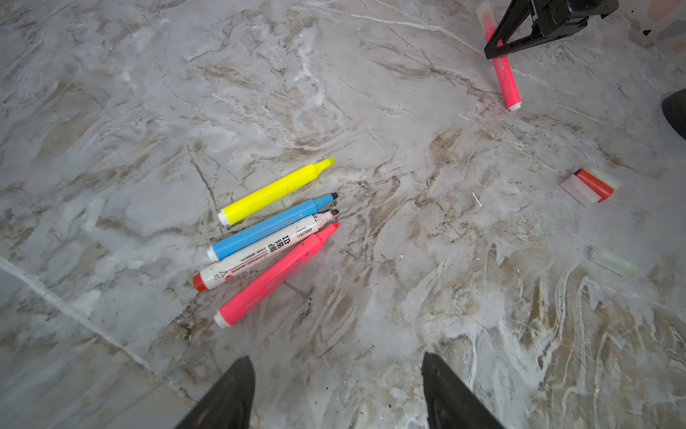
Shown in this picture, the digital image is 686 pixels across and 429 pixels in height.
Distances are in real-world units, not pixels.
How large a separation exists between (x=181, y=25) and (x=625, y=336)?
0.583 m

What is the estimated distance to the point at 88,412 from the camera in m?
0.158

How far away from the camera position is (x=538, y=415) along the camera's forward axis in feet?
0.624

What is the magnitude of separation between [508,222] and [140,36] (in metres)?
0.475

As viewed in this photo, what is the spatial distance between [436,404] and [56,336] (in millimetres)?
256

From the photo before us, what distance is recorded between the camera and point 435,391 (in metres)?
0.078

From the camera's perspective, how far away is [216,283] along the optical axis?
0.191 m

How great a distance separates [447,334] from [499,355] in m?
0.046

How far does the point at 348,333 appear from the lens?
0.199 meters

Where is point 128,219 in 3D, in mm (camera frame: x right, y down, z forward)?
(-186, 5, 216)

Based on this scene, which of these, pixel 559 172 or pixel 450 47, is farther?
pixel 450 47

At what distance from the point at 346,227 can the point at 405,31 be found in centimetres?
32.2

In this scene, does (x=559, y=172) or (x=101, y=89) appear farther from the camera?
(x=559, y=172)

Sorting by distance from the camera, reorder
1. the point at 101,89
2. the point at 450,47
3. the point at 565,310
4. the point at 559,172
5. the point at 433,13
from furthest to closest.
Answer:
the point at 433,13
the point at 450,47
the point at 559,172
the point at 101,89
the point at 565,310

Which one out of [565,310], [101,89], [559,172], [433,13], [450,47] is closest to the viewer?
[565,310]

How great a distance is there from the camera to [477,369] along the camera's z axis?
199 millimetres

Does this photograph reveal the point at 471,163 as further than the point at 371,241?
Yes

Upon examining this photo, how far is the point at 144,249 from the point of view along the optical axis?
0.207 metres

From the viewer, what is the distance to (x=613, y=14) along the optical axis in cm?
49.9

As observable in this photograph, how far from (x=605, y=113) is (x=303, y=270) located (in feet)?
1.536

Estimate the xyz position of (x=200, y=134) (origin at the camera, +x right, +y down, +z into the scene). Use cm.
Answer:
(-14.8, -7.7, 26.4)

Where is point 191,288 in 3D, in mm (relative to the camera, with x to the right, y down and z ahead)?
(-122, 56, 198)

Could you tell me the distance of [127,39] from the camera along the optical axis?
0.311 meters
